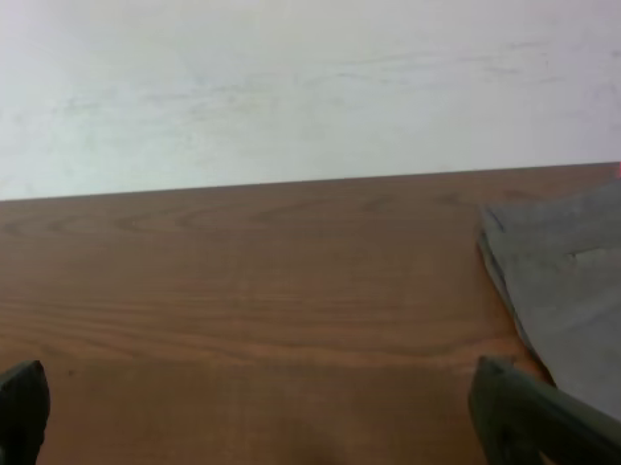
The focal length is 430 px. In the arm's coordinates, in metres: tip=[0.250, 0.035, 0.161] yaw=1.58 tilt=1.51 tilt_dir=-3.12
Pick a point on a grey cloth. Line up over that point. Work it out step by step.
Grey cloth: at (581, 251)
Spot straight below the gripper: below the image
Gap right in the image: about 0.247 m
Gap up in the image: about 0.244 m
Image right, in the arm's axes = (cos(yaw), sin(yaw)) = (cos(1.58), sin(1.58)) = (-0.009, 1.000)
Image up, in the arm's axes = (-sin(yaw), cos(yaw)) = (-1.000, -0.009)
Move = gap right * image right + gap up * image up = 0.247 * (-0.009, 1.000) + 0.244 * (-1.000, -0.009) = (-0.246, 0.245) m
New position = tip + move = (0.250, 0.035) + (-0.246, 0.245) = (0.004, 0.280) m
Distance to move = sqrt((-0.246)^2 + 0.245^2) = 0.347 m
Lined up before the move (within 0.02 m)? 0.347 >= 0.02, so no
